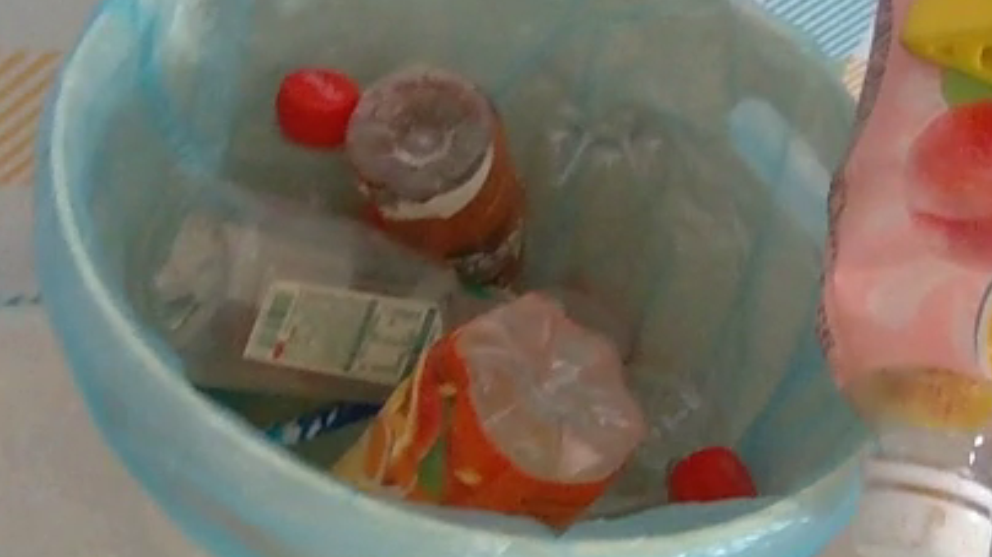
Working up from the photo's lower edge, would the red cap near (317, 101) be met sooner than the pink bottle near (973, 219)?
no
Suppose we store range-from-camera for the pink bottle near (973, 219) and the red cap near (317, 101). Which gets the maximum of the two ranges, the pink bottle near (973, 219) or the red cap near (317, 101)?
the red cap
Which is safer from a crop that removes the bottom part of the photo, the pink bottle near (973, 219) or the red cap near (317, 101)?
the red cap
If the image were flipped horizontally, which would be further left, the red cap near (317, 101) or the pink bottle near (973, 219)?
the pink bottle
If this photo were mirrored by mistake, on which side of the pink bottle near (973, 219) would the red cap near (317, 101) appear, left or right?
right
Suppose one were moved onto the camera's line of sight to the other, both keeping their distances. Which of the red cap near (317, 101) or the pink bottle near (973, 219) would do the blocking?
the pink bottle
